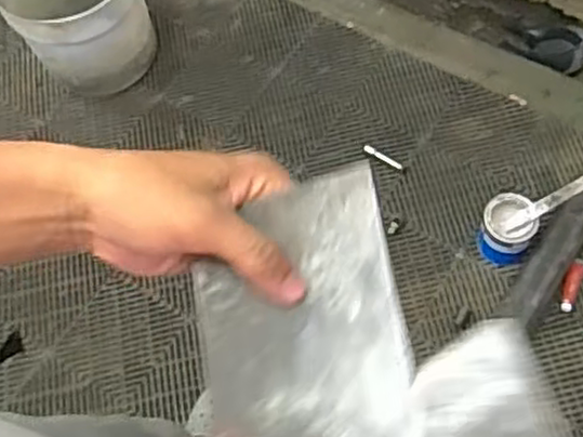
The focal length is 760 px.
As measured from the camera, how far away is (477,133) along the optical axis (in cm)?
171.2

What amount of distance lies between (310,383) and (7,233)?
17.4cm

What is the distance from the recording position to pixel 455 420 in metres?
0.368

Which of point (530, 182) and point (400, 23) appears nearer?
point (530, 182)

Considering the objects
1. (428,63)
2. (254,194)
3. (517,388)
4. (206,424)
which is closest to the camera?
(517,388)

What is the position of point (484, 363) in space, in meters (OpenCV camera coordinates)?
(0.095, 0.071, 0.371)

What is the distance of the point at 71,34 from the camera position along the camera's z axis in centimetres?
162.6

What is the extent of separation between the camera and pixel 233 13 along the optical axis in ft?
6.382

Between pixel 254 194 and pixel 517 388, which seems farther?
pixel 254 194

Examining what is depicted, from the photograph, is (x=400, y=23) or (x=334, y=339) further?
(x=400, y=23)

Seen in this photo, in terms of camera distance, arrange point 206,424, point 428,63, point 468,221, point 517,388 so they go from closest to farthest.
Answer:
point 517,388 < point 206,424 < point 468,221 < point 428,63

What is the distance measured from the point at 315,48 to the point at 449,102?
0.363 m

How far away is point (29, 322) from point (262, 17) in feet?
2.983

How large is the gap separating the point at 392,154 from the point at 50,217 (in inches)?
53.40

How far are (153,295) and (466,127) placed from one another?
0.789 meters

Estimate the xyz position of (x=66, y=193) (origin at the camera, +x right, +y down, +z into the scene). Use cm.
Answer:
(-11.2, -1.3, 39.3)

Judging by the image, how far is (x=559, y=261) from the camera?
4.824 feet

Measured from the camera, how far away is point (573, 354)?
1.442 meters

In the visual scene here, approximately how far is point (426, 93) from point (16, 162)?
4.817 feet

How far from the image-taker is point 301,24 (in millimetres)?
1903

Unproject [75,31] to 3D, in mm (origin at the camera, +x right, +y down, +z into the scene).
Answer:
(-453, -393, 1621)

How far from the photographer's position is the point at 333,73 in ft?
5.954

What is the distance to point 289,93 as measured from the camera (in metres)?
1.801
